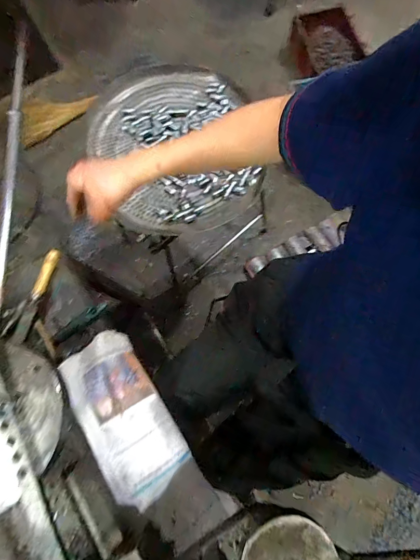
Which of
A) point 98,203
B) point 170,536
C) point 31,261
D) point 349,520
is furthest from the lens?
point 31,261

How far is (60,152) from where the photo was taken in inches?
58.70

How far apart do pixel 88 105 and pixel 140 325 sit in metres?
1.218

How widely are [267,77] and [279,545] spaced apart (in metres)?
2.009

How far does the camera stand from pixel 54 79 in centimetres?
154.1

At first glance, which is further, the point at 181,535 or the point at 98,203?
the point at 181,535

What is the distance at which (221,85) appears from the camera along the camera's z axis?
694mm

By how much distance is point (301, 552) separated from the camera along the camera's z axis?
1.086 feet

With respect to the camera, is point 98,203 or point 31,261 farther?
point 31,261

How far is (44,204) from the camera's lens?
1444mm

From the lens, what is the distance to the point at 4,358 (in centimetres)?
40.2

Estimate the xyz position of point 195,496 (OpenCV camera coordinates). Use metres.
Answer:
(-0.020, 0.323, 0.495)

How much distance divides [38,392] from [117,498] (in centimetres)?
19.1

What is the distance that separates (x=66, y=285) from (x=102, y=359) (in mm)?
154

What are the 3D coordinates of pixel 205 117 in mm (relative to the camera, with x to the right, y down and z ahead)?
(-11, -360, 685)

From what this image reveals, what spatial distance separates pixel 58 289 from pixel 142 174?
29.0cm

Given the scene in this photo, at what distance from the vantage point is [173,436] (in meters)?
0.518

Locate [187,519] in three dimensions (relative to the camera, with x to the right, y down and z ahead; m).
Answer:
(-0.031, 0.339, 0.473)

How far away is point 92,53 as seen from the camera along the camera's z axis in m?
1.558

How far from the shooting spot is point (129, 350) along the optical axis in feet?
1.820

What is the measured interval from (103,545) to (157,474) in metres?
0.115

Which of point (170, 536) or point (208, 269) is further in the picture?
point (208, 269)

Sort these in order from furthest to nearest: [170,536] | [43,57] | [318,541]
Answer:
[43,57]
[170,536]
[318,541]
